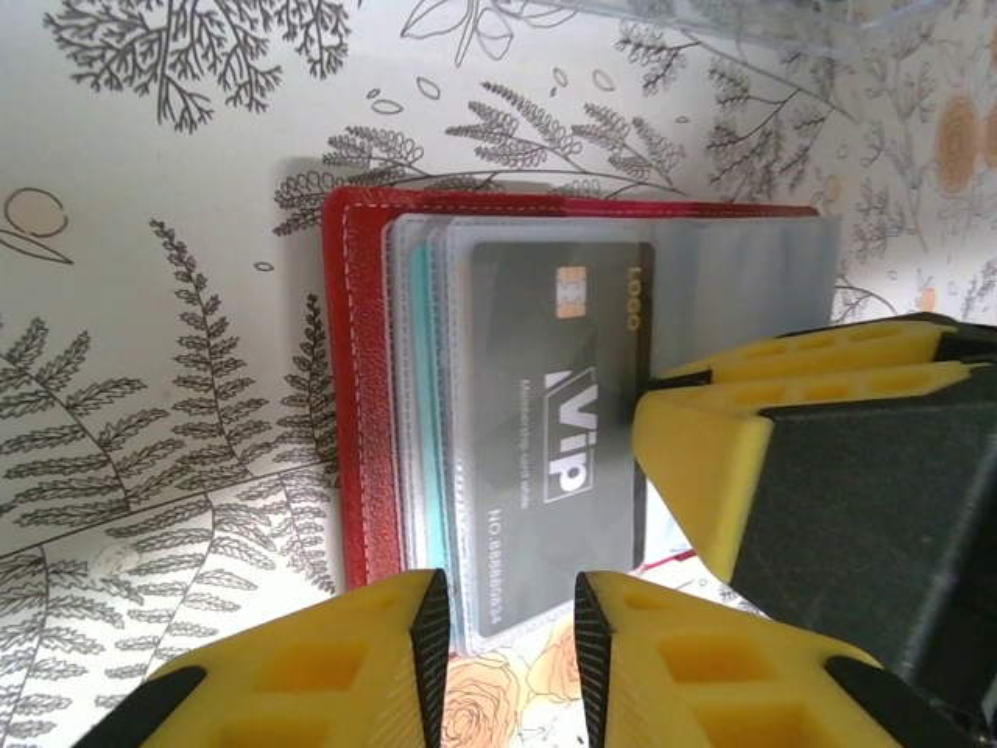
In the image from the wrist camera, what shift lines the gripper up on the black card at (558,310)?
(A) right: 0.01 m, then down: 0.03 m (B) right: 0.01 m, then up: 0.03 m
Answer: B
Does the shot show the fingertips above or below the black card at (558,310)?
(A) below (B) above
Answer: A
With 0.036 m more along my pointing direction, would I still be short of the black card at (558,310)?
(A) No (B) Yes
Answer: B
